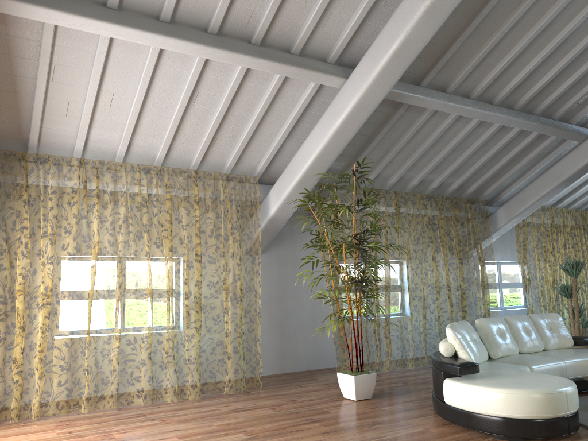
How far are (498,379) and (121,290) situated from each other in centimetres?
818

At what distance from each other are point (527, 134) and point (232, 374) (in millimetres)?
7283

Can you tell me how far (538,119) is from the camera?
270 inches

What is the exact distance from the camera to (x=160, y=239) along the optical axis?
11.9 metres

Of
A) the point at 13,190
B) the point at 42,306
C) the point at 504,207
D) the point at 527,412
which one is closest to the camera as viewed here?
the point at 527,412

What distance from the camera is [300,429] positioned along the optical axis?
4.22 m

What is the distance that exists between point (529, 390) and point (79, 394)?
10.4m

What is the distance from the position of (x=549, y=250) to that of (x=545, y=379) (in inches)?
640

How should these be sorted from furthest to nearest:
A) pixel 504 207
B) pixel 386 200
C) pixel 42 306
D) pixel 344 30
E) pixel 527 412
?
pixel 42 306 → pixel 386 200 → pixel 504 207 → pixel 344 30 → pixel 527 412

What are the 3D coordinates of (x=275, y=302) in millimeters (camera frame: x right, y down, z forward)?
(-265, 1162, 7234)

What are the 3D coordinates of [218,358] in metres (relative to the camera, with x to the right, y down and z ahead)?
(-1.65, 3.02, 11.14)

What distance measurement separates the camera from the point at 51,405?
11.2m

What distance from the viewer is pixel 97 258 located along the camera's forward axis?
56.8 ft

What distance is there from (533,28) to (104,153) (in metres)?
4.87

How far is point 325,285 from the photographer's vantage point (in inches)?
304

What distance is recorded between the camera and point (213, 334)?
11.3 metres

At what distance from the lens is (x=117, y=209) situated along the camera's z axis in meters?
12.4

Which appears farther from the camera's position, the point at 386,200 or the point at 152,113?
the point at 386,200

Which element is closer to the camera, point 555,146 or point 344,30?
point 344,30

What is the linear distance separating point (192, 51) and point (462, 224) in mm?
10173

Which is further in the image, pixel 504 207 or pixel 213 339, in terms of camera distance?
pixel 213 339

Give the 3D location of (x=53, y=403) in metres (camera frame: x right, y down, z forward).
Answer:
(-5.35, 4.07, 11.34)

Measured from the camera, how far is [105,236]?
1221 cm
